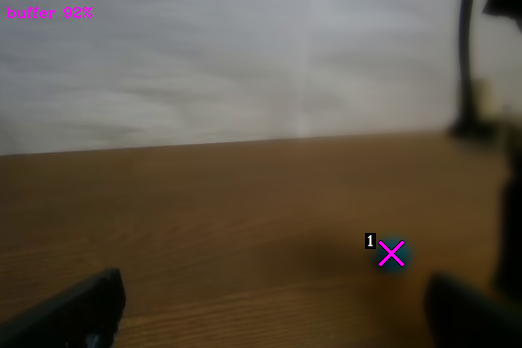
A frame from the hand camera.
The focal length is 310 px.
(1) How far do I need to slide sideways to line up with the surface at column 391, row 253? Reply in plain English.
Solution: Roughly 12.1 cm to the right for the surface at column 391, row 253.
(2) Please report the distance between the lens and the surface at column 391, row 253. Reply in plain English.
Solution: Approximately 34.4 cm.
